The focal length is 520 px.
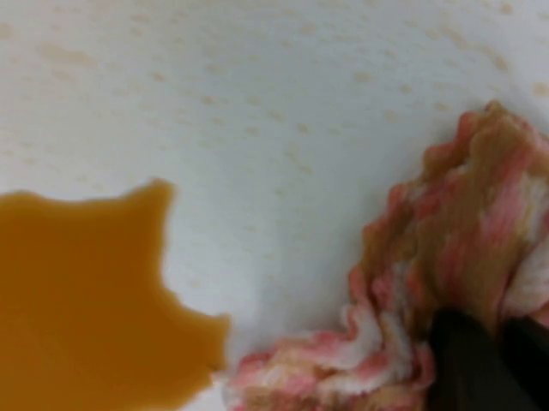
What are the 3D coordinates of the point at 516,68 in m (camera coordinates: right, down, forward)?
(0.056, -0.033, 0.118)

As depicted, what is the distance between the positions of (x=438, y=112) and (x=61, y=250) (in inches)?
3.64

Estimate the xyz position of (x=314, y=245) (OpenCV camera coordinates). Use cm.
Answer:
(1.1, 0.8, 12.1)

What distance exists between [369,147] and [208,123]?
3.8 centimetres

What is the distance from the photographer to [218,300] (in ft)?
0.402

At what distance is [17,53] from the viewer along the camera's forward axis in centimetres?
11.9

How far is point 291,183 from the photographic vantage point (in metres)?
0.121

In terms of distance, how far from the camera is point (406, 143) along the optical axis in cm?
11.9

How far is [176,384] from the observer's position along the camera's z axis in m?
0.123

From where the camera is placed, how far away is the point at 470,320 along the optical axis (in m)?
0.110

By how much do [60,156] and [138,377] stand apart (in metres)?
0.055

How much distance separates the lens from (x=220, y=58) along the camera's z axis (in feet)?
0.389

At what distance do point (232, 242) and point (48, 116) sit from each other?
0.168 feet

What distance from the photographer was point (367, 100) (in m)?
0.119

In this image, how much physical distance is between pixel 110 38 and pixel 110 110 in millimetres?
16

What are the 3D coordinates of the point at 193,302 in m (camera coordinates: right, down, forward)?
(-0.017, 0.022, 0.122)

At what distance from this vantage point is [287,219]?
12.1cm

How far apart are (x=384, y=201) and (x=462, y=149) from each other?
0.021 meters
